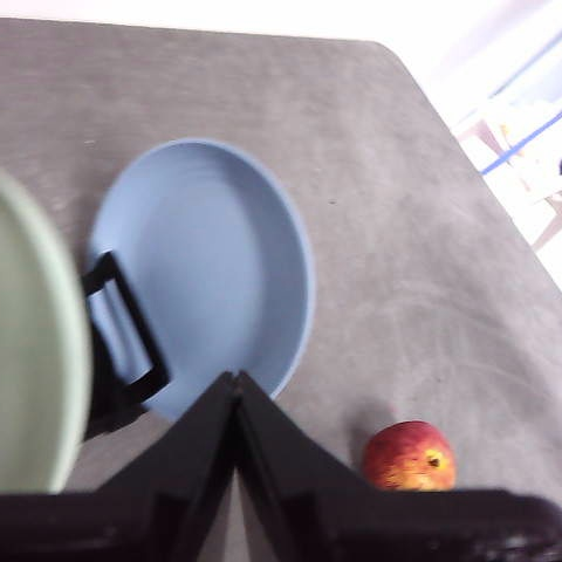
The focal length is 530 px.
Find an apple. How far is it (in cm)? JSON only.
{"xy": [411, 456], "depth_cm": 44.3}
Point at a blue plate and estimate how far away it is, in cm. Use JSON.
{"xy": [200, 264], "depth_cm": 39.7}
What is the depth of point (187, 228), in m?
0.40
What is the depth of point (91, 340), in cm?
41.6
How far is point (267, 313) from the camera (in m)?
0.36
